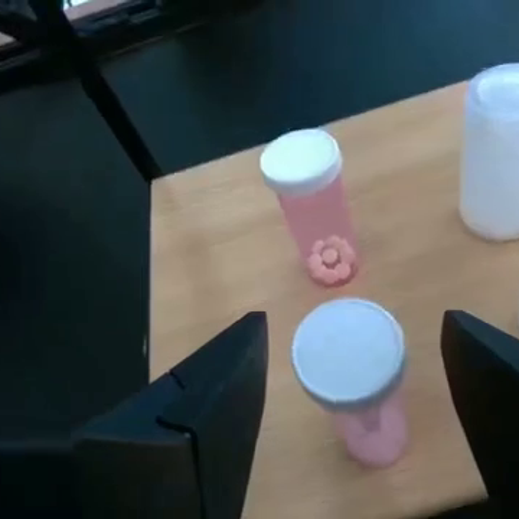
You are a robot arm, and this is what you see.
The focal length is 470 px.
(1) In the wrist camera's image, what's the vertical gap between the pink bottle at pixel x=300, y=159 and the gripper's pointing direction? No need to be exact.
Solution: up by 3 centimetres
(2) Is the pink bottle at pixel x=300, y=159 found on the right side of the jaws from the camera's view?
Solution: nope
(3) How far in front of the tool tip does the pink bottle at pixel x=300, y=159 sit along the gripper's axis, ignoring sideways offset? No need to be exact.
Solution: 5 centimetres
